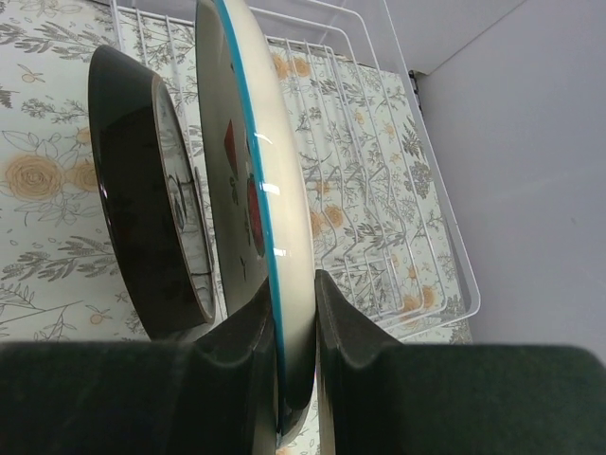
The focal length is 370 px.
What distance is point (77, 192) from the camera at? Its depth is about 31.7 cm.
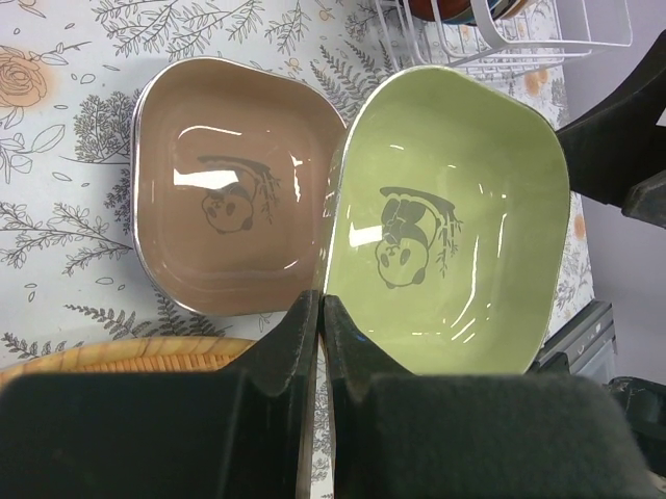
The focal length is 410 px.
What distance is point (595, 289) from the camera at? Its depth is about 69.5 cm.
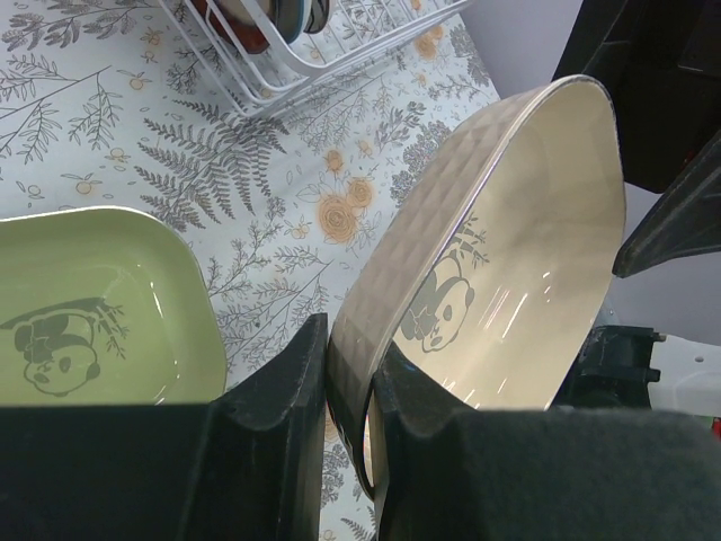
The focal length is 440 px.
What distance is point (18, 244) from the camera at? Its depth is about 22.8 cm.
